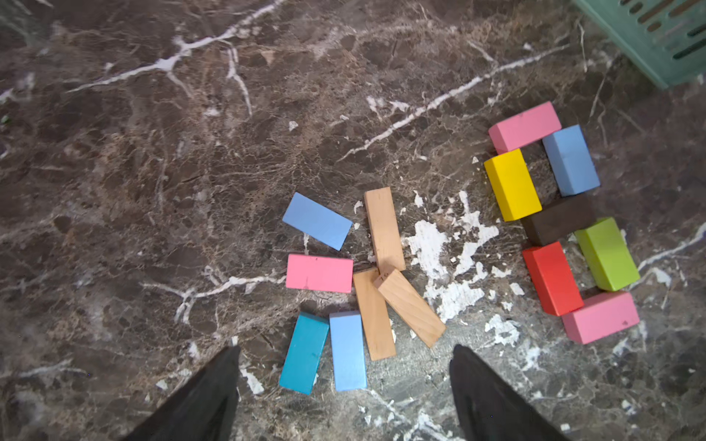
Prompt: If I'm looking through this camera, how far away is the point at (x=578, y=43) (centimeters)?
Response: approximately 26.6 cm

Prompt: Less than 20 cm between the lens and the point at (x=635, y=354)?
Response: nope

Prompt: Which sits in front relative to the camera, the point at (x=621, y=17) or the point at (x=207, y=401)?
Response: the point at (x=207, y=401)

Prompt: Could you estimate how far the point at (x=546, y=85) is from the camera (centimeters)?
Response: approximately 26.2 cm

